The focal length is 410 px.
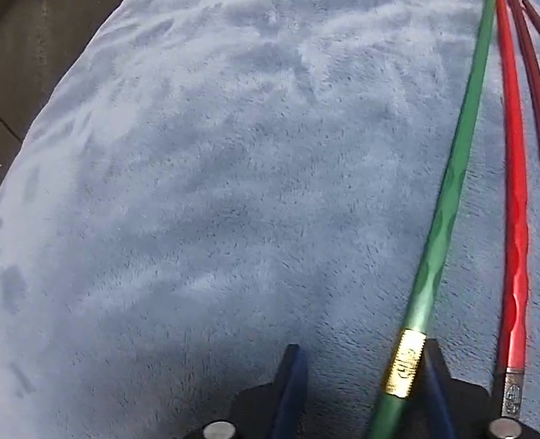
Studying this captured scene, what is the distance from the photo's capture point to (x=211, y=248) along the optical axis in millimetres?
135

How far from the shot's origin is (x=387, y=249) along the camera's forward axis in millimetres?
125

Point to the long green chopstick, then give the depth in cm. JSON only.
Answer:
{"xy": [444, 202], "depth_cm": 12.8}

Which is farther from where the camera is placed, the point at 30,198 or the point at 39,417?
the point at 30,198

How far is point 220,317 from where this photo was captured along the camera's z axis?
0.12 m

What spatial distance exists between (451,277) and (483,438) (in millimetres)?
61

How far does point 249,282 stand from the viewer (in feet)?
0.42

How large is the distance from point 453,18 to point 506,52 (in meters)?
0.03

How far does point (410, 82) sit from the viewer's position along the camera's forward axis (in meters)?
0.15

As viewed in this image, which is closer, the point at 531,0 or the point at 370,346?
the point at 370,346

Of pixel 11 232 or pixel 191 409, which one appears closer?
pixel 191 409

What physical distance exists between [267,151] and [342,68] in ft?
0.17

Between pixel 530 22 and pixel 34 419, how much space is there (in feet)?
0.95

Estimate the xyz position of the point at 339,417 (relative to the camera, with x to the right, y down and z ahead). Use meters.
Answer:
(0.018, 0.057, 0.107)

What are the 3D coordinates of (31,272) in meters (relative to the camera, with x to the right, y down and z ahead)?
(-0.099, 0.019, 0.145)

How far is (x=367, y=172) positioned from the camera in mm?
137

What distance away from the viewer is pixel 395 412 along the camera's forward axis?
0.10 m

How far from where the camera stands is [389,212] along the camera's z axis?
0.426ft
